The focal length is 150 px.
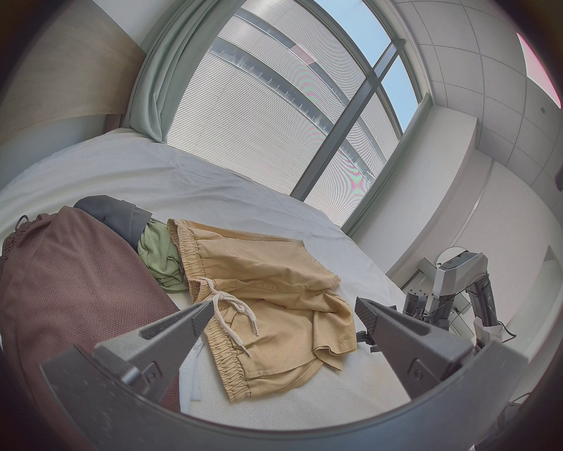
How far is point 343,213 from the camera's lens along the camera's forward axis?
79.80 inches

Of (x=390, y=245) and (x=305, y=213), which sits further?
(x=390, y=245)

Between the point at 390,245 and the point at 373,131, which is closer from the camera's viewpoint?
the point at 373,131

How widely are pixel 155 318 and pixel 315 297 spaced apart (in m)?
0.316

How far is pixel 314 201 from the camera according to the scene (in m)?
1.684

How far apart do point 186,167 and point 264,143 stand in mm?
750

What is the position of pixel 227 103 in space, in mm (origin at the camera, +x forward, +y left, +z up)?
(853, 376, 864)

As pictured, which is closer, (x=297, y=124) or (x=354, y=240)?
(x=297, y=124)

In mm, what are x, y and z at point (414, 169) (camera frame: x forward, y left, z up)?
(1581, -1827, 779)

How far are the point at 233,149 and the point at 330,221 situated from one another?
3.668ft

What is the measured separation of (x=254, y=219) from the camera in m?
0.577

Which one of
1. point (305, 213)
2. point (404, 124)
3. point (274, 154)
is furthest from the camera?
point (404, 124)

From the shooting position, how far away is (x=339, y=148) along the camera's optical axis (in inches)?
55.49

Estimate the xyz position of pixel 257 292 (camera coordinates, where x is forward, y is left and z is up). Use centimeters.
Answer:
(26.4, 4.4, -12.3)

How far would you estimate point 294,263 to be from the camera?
0.459m

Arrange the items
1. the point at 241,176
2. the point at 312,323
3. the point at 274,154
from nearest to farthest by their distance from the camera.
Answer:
1. the point at 312,323
2. the point at 241,176
3. the point at 274,154

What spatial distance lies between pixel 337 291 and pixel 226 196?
0.548m

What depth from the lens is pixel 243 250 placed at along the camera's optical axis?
31.1cm

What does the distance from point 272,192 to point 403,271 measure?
2.351 meters

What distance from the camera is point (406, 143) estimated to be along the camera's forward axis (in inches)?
62.08

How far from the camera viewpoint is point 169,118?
682 millimetres

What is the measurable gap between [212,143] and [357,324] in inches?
51.22

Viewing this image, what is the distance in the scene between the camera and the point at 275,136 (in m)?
1.172
